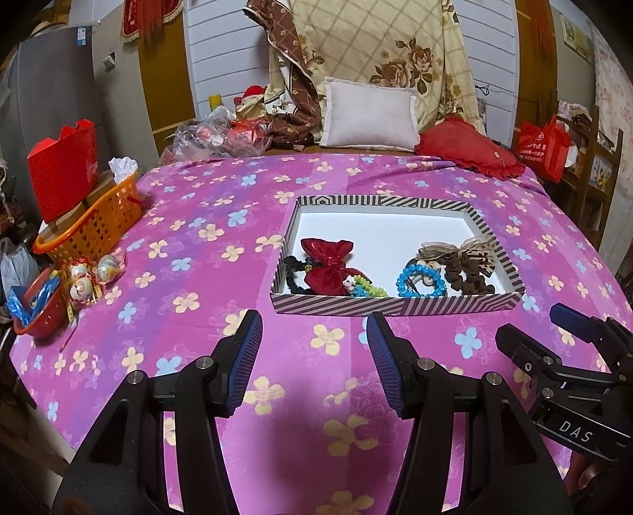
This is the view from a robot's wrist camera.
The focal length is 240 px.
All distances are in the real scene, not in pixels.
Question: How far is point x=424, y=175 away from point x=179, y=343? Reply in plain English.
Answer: The direct distance between point x=424, y=175 and point x=179, y=343 works out to 65 cm.

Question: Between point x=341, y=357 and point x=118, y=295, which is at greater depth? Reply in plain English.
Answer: Out of point x=341, y=357 and point x=118, y=295, the one further from the camera is point x=118, y=295.

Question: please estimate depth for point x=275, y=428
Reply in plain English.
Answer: From the lens, point x=275, y=428 is about 18 cm away.

